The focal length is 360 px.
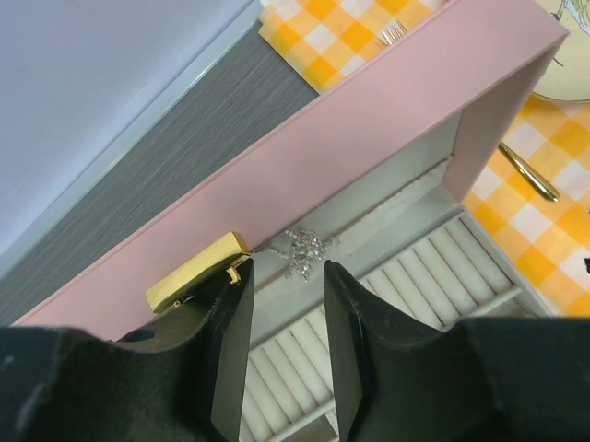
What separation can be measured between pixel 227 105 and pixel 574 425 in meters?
0.39

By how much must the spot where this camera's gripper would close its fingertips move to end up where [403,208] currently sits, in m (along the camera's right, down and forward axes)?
(0.080, -0.028, 0.108)

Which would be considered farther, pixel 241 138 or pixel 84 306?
pixel 241 138

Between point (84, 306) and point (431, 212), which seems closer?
point (84, 306)

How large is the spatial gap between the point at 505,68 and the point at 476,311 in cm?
19.3

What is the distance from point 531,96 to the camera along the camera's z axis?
0.31m

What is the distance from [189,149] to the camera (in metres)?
0.39

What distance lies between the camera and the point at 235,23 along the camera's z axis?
1.315ft

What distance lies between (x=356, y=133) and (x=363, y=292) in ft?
0.15

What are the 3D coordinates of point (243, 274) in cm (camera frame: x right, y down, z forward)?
(-1.8, 1.8, 12.3)

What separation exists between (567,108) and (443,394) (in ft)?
1.19

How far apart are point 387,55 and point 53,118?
1.183 feet

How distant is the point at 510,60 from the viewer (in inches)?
3.90

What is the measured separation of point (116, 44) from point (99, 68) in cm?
2.9

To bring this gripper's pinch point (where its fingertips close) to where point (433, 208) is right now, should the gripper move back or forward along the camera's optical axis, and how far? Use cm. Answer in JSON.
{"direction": "forward", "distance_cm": 10.9}

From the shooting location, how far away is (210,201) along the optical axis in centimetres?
11.0

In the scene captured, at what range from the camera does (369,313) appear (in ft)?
0.29

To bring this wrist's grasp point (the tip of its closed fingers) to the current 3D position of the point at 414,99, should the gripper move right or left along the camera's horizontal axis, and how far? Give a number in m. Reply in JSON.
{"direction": "right", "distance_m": 0.038}

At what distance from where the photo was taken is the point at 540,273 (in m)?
0.30

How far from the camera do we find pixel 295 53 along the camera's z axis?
1.191 ft

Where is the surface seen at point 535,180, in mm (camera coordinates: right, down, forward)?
(205, -36, 307)

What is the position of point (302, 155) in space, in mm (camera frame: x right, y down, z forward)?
(2, -20, 105)

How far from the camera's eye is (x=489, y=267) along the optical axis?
0.814 feet

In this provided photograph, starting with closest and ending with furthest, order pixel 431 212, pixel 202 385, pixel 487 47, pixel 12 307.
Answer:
pixel 202 385, pixel 487 47, pixel 431 212, pixel 12 307

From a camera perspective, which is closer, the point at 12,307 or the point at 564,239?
the point at 564,239

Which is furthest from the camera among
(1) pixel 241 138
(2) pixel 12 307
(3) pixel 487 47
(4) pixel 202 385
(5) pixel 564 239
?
(2) pixel 12 307

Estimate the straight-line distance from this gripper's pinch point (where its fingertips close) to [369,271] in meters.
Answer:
0.13
